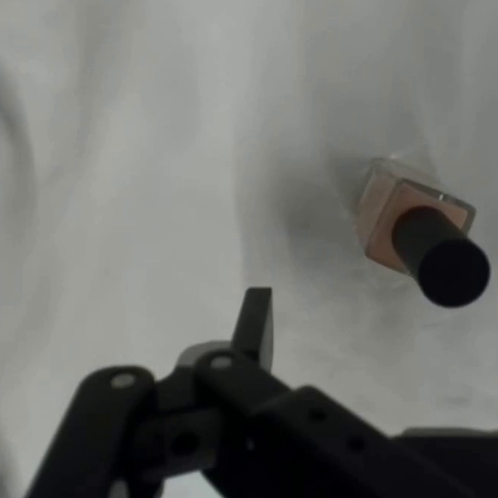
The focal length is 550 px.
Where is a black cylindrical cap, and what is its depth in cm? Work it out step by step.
Pixel: (444, 259)
Endpoints: (416, 279), (462, 232)
Apparent size = √((462 - 416)² + (279 - 232)²) = 66 px
Real size ≈ 1.6 cm
Depth = focal length × real size / apparent size = 550 × 1.6 / 66 = 13.3 cm
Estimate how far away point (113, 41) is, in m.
0.187
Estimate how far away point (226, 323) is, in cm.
21.8
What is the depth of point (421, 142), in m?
0.201
